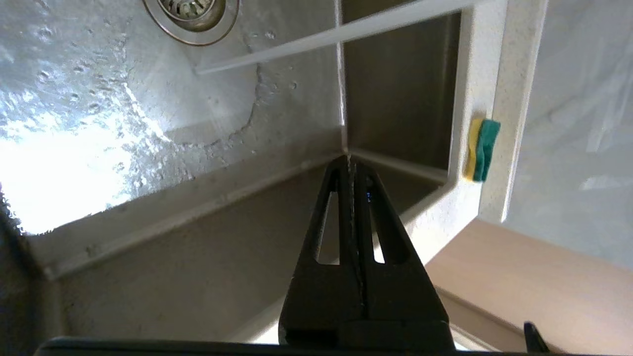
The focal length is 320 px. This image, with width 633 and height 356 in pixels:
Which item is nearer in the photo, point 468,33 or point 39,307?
point 39,307

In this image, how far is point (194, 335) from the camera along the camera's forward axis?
28.5 cm

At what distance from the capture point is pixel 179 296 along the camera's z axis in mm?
324

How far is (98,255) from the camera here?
1.278 feet

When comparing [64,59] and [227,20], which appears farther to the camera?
[227,20]

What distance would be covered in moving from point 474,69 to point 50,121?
1.668ft

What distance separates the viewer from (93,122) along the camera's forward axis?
359mm

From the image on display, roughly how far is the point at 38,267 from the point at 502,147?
25.92 inches

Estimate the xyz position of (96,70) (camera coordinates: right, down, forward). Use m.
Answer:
(-0.243, -0.123, 0.350)

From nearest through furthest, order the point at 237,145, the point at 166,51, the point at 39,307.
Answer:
the point at 39,307 → the point at 166,51 → the point at 237,145

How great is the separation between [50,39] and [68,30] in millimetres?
19

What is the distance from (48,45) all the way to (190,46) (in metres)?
0.146

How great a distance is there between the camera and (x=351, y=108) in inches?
23.35

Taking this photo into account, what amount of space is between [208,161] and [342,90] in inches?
10.92

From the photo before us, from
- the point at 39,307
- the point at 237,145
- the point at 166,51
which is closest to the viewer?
the point at 39,307

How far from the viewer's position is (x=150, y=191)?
1.384 ft

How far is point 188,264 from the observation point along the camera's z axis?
0.367 meters

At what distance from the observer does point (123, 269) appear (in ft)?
1.202

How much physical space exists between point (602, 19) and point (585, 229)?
30.5 cm

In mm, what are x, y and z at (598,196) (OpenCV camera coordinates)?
(422, 20, 478)

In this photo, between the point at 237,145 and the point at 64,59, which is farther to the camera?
the point at 237,145

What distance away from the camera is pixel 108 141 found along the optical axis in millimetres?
375

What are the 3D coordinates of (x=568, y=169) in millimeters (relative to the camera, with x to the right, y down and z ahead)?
(391, -21, 496)
